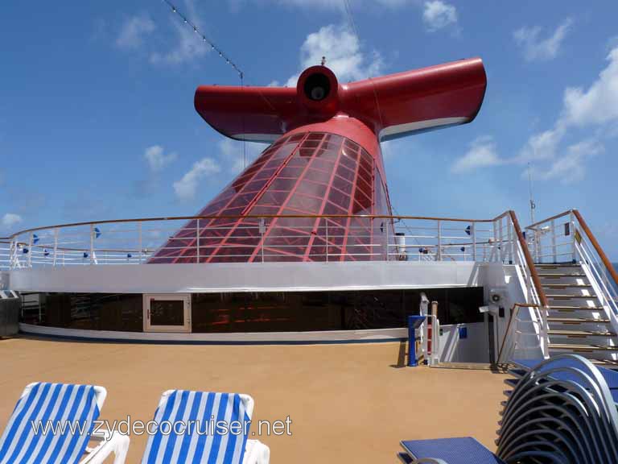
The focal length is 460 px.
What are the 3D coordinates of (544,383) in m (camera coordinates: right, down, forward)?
(1.05, 0.67, 2.05)

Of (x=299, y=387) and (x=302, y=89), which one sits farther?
(x=302, y=89)

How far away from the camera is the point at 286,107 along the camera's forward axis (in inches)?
523

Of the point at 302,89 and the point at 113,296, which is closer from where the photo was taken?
the point at 113,296

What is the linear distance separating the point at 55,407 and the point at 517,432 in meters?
2.53

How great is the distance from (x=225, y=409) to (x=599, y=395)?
68.4 inches

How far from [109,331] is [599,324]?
662 cm

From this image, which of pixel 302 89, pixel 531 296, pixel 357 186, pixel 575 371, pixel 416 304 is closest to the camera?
pixel 575 371

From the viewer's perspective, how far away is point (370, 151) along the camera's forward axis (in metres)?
12.0

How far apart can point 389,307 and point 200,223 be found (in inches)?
157

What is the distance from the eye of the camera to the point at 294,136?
1184cm

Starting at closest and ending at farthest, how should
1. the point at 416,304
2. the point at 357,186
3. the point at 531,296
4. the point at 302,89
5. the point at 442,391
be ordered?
the point at 442,391, the point at 531,296, the point at 416,304, the point at 357,186, the point at 302,89

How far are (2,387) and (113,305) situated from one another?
253cm

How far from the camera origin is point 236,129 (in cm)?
1478

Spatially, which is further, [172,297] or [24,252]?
[24,252]

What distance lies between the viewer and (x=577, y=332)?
5.28 m

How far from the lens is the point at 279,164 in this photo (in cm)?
1024

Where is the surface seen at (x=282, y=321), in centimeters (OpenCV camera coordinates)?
(-38, 127, 651)

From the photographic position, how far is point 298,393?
418 centimetres

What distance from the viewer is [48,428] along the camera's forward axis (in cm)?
258

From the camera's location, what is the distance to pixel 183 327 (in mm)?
6656

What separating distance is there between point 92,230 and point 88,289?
93cm

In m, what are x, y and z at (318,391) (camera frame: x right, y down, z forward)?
(0.09, 1.48, 4.26)
